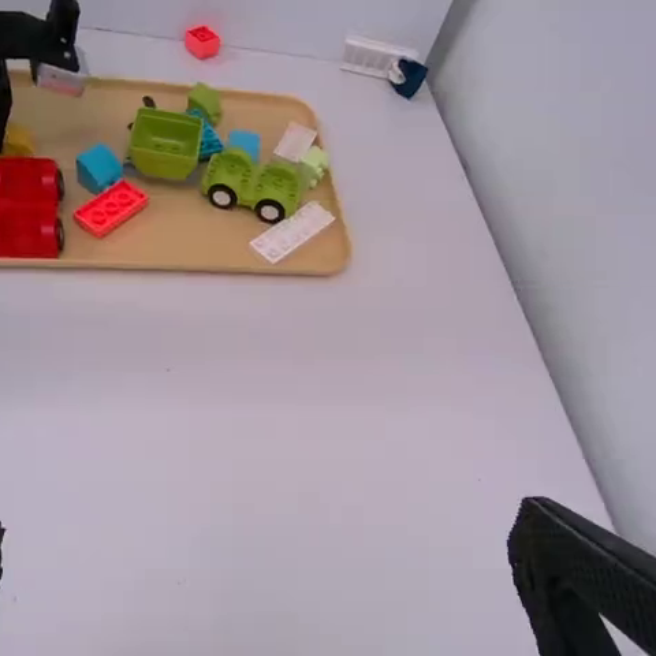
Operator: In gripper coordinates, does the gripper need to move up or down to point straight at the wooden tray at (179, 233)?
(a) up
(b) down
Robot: (b) down
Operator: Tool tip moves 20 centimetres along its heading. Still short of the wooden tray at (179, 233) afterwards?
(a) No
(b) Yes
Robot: (b) Yes
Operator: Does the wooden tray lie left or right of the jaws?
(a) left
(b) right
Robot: (a) left
